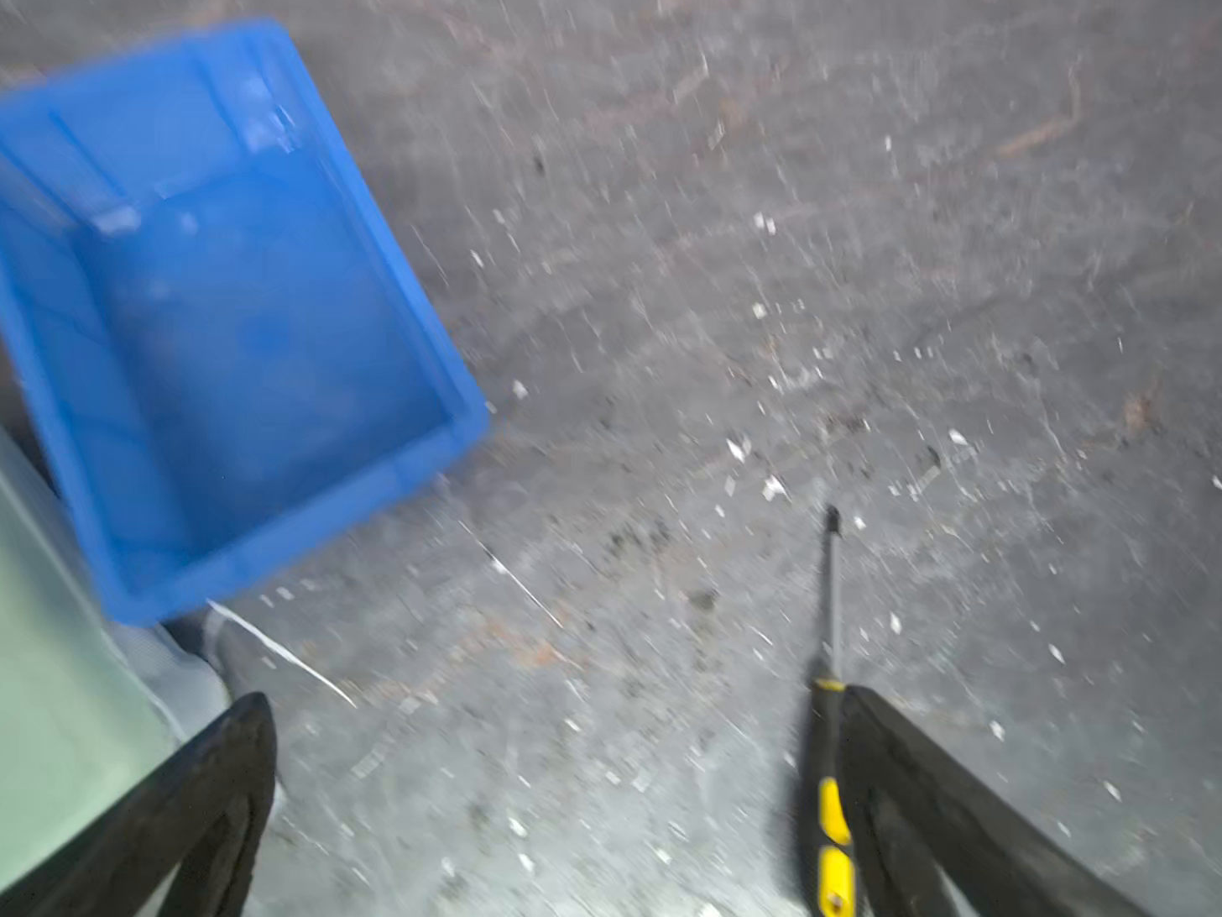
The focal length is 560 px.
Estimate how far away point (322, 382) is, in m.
0.26
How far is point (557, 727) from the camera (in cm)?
23.6
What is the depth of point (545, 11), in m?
0.35
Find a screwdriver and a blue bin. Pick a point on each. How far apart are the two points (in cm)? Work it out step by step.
Screwdriver: at (828, 872), depth ≈ 21.3 cm
Blue bin: at (252, 393), depth ≈ 25.4 cm
Gap in the image plane ≈ 29.5 cm
Depth gap = 25.4 − 21.3 = 4.1 cm
Total distance = √(gap in the image plane² + depth gap²) = √(29.5² + 4.1²) = 29.8 cm
